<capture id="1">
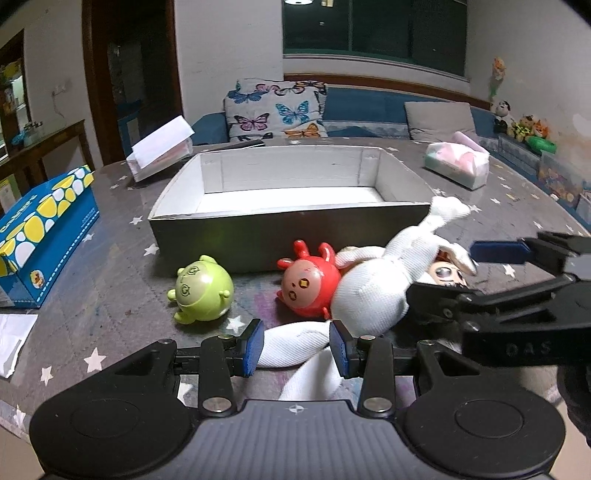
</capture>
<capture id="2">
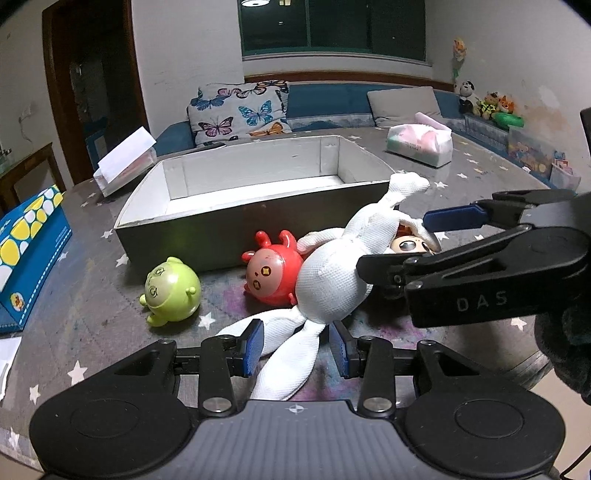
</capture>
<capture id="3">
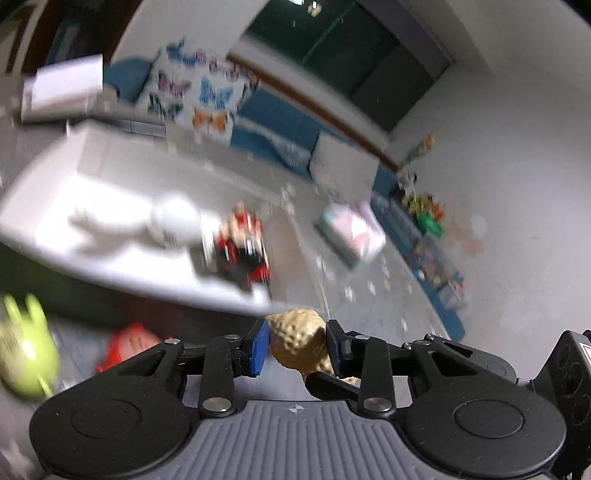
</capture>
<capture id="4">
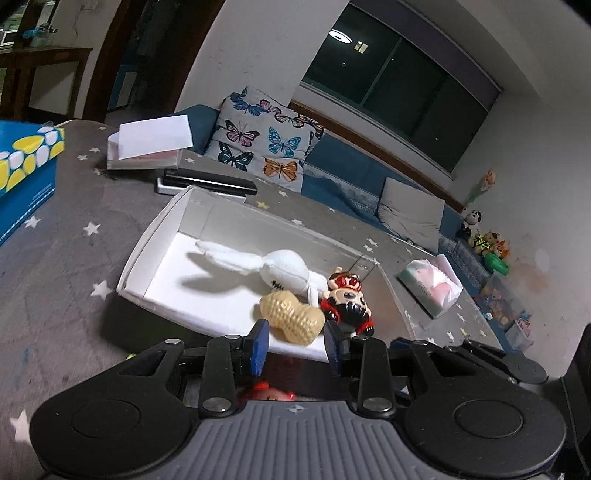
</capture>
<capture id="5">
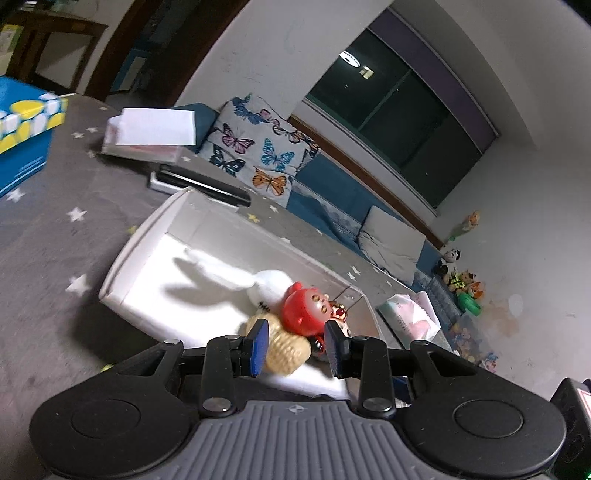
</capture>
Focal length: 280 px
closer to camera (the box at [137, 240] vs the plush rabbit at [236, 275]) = box
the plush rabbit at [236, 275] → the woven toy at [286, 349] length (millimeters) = 85
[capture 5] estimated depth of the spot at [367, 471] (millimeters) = 39
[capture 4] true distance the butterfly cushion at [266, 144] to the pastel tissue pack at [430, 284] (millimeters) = 1338
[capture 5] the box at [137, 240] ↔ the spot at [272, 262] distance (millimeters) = 186
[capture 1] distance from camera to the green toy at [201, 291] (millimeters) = 195
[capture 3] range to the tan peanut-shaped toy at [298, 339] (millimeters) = 144
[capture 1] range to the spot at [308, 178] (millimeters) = 404
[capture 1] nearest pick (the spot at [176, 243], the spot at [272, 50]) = spot at [176, 243]
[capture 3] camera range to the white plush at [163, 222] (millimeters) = 239
